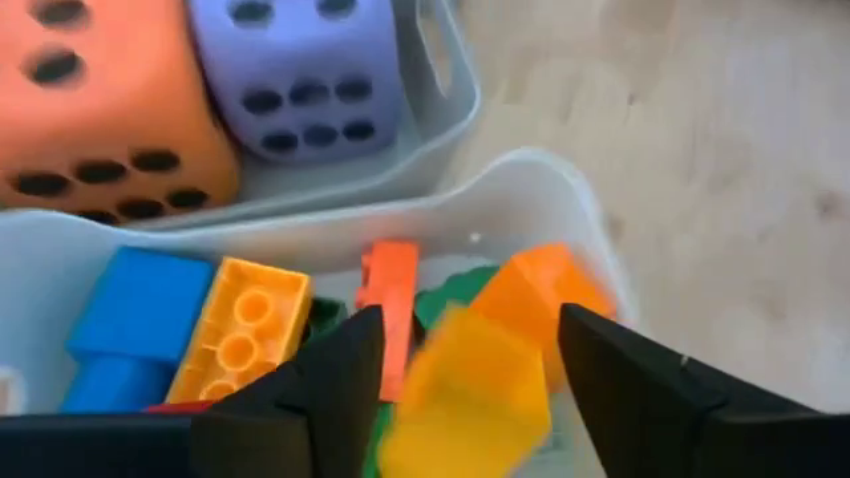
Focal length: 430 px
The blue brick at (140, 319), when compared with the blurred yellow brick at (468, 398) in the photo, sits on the left.
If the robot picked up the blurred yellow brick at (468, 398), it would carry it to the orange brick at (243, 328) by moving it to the left in the frame.
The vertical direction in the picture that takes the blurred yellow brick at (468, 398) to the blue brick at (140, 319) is up.
